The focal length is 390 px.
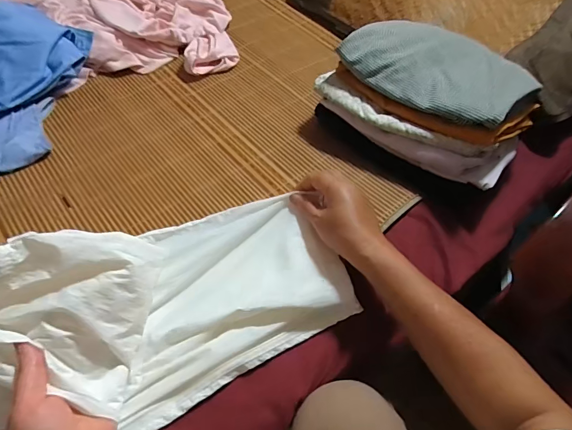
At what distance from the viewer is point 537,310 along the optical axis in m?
0.445

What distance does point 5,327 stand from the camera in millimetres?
365

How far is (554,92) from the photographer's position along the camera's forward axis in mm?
629

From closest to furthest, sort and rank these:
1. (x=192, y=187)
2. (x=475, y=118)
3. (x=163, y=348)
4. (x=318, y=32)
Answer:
1. (x=163, y=348)
2. (x=475, y=118)
3. (x=192, y=187)
4. (x=318, y=32)

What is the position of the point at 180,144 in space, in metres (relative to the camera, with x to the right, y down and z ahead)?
(-0.168, -0.113, 0.634)

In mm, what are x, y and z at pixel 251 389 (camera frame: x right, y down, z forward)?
(-35, 181, 407)

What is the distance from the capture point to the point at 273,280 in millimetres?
450

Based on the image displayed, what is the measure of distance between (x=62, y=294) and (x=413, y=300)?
0.333 meters

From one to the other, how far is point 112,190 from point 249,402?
35.7cm

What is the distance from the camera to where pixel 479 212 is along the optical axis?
1.837 feet

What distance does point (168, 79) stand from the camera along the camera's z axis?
2.443ft

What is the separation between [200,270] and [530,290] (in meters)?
0.386

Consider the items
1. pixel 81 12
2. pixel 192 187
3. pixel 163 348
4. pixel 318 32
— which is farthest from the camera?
pixel 318 32

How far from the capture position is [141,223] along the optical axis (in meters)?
0.535

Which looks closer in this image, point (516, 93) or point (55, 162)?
point (516, 93)

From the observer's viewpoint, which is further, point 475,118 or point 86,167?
point 86,167

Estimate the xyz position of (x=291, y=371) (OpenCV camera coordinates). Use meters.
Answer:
(0.007, 0.170, 0.422)

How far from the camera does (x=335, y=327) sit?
1.505 feet

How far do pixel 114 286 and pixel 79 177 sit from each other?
0.284 metres

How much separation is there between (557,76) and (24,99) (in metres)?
0.868

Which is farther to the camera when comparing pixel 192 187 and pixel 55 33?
pixel 55 33

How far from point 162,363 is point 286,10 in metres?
0.804

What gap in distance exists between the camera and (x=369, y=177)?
1.920 ft
